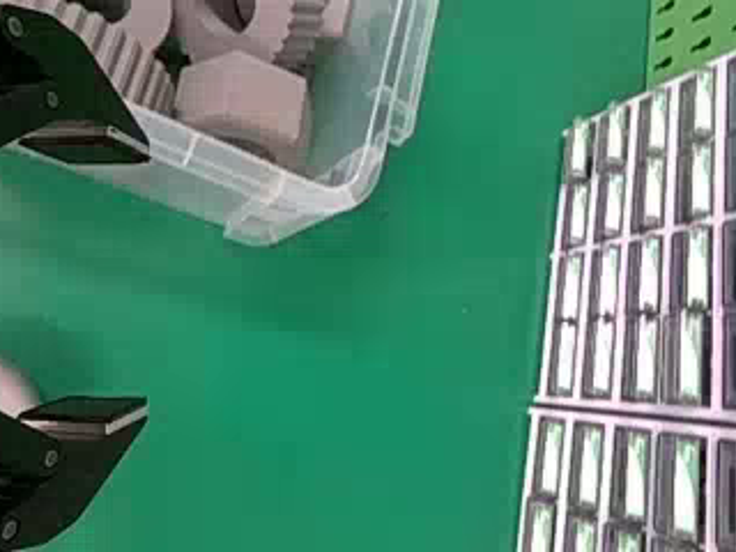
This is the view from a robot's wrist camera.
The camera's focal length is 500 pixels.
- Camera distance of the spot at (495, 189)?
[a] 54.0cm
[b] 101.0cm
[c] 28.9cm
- [a] 54.0cm
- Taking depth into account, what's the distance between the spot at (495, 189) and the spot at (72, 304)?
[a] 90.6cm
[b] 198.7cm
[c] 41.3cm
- [c] 41.3cm
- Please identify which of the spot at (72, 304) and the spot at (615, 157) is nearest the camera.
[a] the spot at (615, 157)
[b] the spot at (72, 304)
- [b] the spot at (72, 304)
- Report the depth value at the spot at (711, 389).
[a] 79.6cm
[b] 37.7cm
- [b] 37.7cm
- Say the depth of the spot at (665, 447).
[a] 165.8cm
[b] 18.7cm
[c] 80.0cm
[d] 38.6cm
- [d] 38.6cm
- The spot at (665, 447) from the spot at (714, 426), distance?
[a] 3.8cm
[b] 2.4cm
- [a] 3.8cm
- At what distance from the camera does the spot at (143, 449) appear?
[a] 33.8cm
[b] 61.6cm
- [a] 33.8cm
